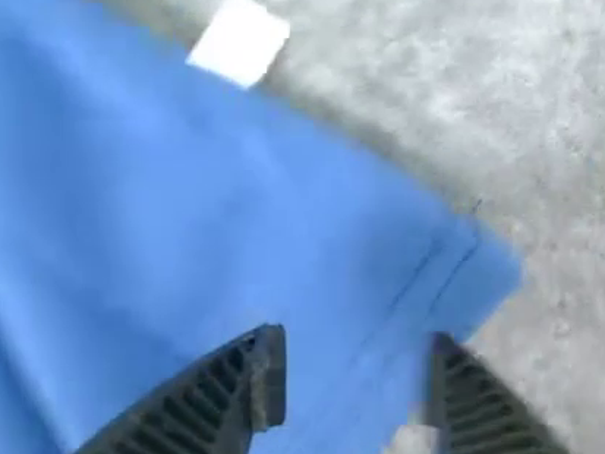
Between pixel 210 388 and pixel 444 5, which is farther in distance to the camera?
pixel 444 5

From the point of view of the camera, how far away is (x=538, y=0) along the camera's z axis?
5.61 inches

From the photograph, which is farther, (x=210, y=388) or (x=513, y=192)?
(x=513, y=192)

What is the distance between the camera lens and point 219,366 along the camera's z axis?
0.12 metres

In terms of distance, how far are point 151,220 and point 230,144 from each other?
2.4 cm

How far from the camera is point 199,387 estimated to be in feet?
0.37

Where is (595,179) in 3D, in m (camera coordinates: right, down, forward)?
(0.069, -0.011, 0.154)

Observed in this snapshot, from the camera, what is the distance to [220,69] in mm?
143

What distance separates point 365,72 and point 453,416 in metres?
0.08

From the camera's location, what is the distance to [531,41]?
0.475 feet

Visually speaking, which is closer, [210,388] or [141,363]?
[210,388]

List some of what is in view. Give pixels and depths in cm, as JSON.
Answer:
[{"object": "white label", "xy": [236, 40], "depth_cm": 14.2}]

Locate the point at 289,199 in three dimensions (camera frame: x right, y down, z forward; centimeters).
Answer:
(-0.3, -0.6, 14.5)

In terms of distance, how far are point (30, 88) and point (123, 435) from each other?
0.254 feet

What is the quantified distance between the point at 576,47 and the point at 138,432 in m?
0.12

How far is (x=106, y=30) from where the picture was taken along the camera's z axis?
141mm

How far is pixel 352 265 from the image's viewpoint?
0.15 meters

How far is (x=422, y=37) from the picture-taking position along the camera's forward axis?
14.3cm
